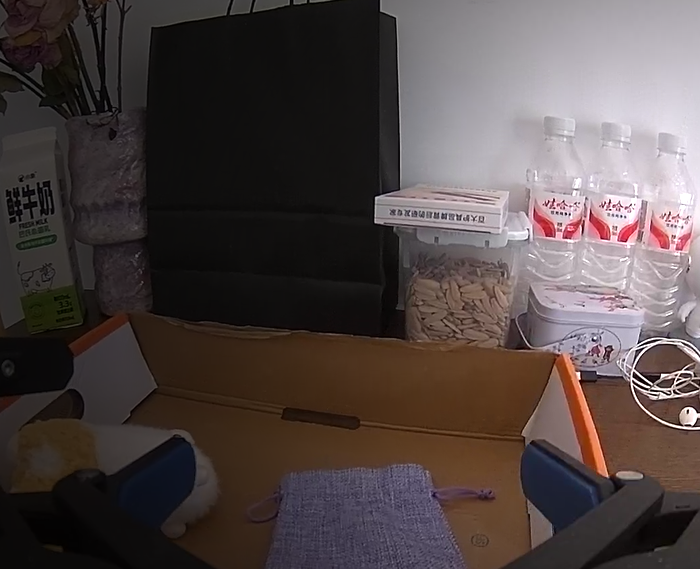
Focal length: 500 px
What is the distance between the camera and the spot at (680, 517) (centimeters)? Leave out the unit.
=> 6.9
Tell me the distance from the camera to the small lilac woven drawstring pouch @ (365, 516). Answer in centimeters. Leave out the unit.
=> 24.9
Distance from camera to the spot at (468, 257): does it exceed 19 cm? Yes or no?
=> Yes.
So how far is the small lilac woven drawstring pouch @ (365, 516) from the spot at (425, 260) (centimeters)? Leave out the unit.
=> 25.0
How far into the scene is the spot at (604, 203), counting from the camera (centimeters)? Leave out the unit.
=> 45.2
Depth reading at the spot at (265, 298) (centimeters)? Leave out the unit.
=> 49.6
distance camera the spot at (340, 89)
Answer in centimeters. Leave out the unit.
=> 41.8
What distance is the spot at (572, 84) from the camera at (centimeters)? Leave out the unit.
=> 46.8
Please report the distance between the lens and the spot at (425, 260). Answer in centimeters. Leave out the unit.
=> 44.4
